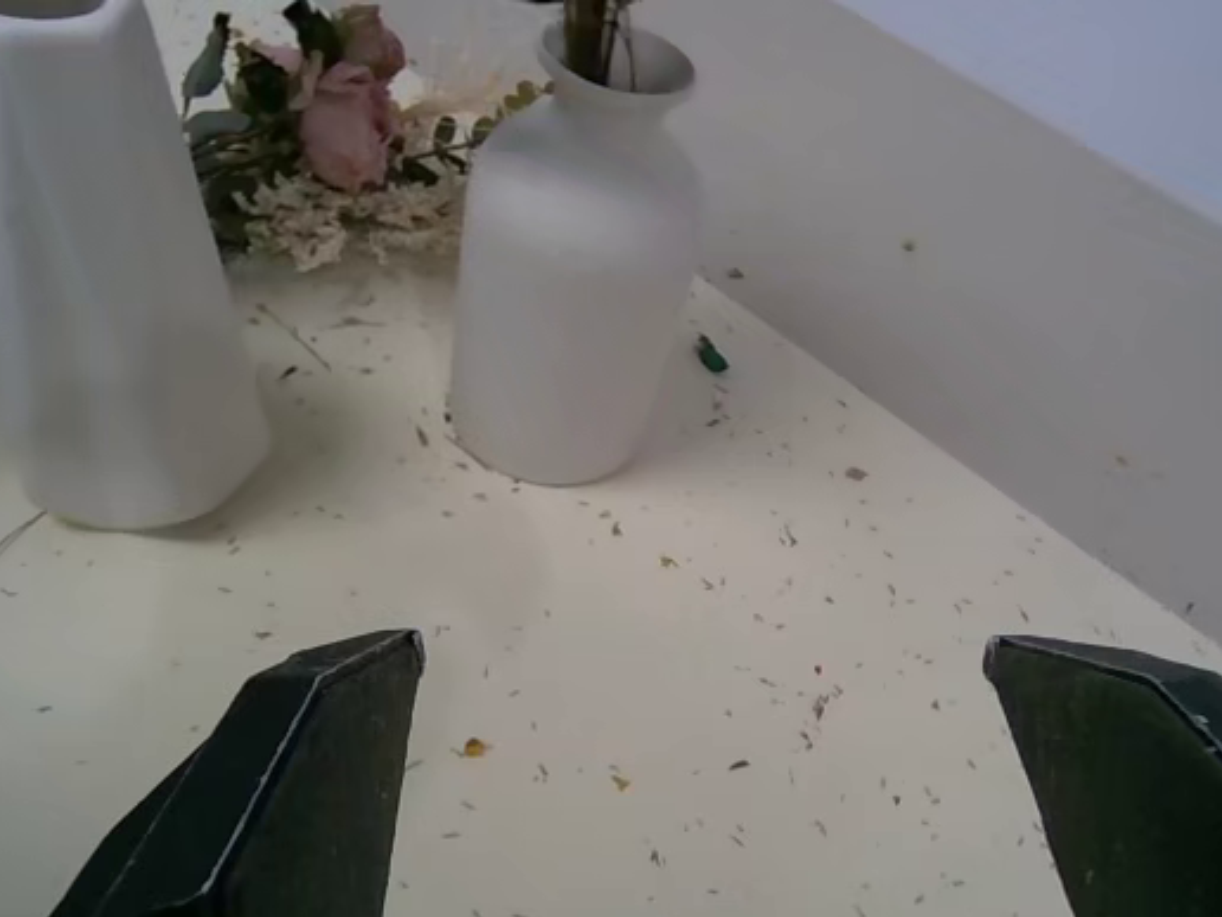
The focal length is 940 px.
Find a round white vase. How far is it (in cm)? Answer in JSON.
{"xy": [571, 264], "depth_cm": 27.8}
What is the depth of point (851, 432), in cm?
41.3
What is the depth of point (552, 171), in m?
0.269
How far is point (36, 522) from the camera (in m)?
0.285
